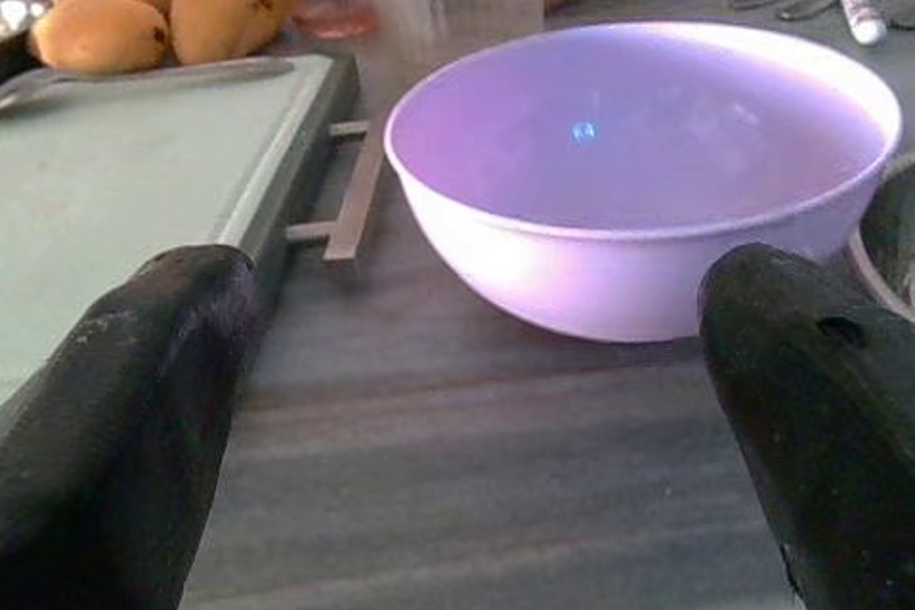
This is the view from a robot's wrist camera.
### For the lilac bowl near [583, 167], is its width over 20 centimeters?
no

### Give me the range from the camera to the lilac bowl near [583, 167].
26.8 centimeters

